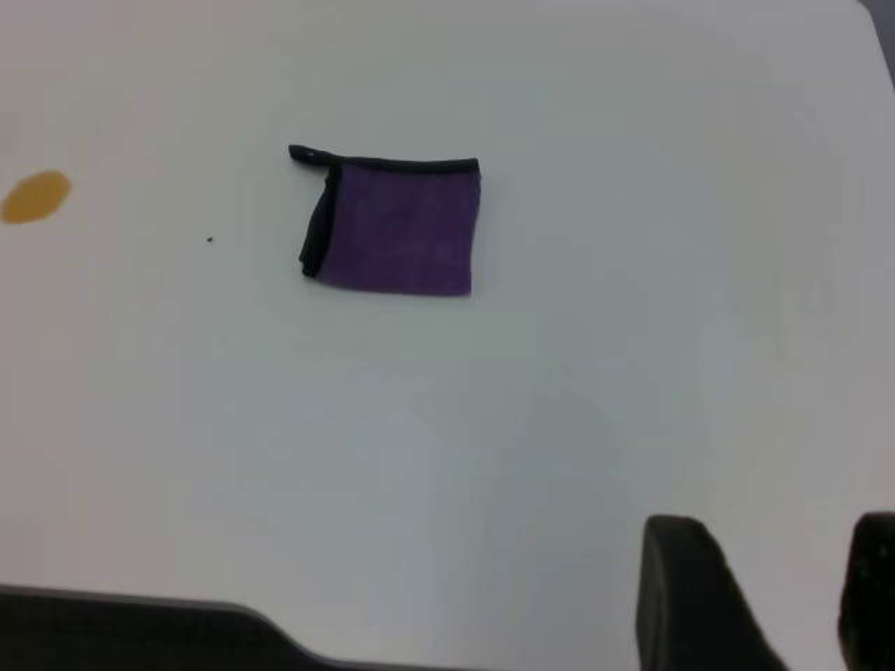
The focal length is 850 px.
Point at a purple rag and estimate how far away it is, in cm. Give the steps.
Position in the image: (399, 231)
Edge pixels: (311, 217), (474, 229)
Apparent size = √((474 − 311)² + (229 − 217)²) = 163 px
True size ≈ 11.2 cm
Depth = focal length × true size ÷ apparent size = 850 × 11.2 ÷ 163 = 58.4 cm
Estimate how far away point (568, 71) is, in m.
0.671
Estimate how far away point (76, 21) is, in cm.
68.6
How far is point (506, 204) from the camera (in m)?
0.601
